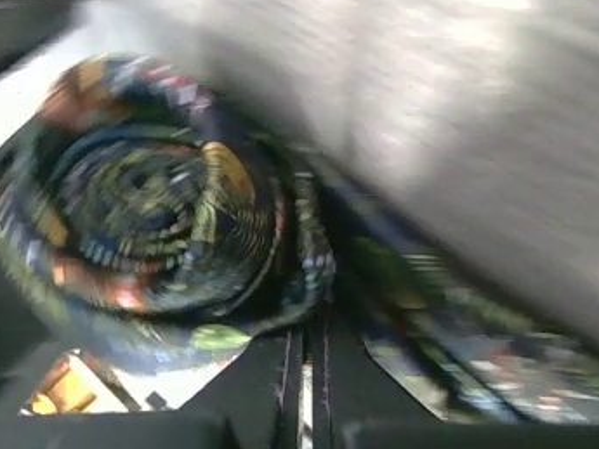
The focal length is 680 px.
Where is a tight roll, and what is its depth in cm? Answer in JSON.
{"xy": [162, 238], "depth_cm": 12.0}
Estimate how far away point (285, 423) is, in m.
0.081
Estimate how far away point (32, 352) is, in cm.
18.6
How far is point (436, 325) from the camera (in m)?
0.123
